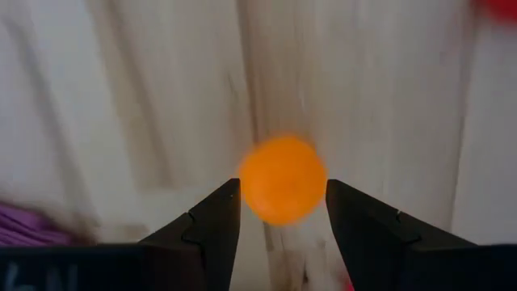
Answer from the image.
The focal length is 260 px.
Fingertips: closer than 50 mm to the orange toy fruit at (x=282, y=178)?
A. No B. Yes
B
